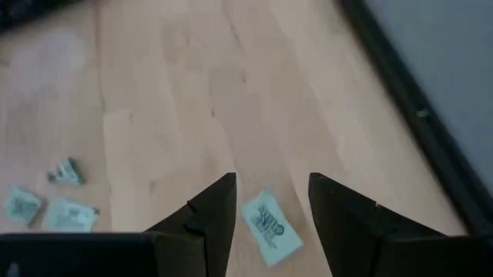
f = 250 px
1. Need the lone packet's length.
At its longest, the lone packet measures roughly 2 inches.
2. 0.6 inches: is the lone packet wider than that? Write 1 for yes and 0 for no.
1
3. What is the distance between the camera and the lone packet?
By my estimate, the lone packet is 8 inches from the camera.
